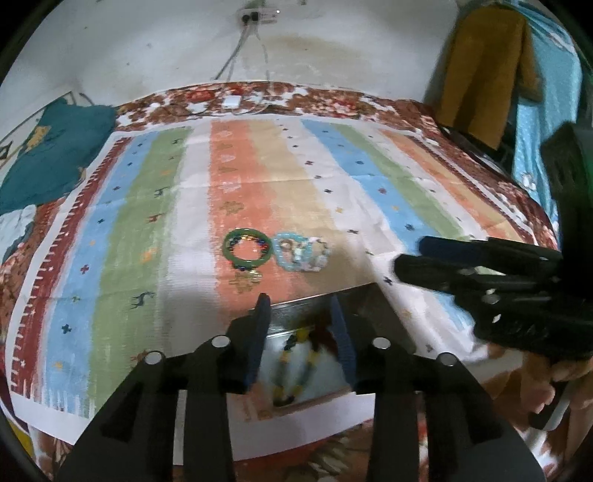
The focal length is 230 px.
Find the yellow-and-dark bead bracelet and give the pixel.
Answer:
(293, 371)

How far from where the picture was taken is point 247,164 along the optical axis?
0.492m

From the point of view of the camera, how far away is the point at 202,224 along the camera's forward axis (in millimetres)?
343

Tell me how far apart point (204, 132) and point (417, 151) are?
78.4 centimetres

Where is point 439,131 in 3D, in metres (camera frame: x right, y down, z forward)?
(0.770, -0.631, 0.985)

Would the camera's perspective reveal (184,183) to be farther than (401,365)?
Yes

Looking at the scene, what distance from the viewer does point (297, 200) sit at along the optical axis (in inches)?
16.56

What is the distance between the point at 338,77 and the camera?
950 mm

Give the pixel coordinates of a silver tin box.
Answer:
[367,297]

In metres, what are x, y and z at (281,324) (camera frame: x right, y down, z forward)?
(-0.021, 0.083, 0.228)

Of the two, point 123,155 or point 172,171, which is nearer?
point 172,171

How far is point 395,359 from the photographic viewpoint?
6.6cm

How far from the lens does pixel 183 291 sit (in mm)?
257

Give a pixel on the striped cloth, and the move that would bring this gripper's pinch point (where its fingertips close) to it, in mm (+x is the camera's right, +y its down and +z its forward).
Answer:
(112, 241), offset (-317, -41, 156)

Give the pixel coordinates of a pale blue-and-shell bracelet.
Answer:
(300,257)

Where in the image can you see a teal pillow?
(47, 155)

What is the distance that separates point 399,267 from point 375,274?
200 millimetres

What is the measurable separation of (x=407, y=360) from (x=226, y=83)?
1172 mm

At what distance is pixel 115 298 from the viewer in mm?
225

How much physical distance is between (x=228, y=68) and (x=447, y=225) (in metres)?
1.084

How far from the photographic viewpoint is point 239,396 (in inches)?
7.35

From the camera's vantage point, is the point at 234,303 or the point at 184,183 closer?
the point at 234,303

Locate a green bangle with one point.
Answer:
(247, 249)
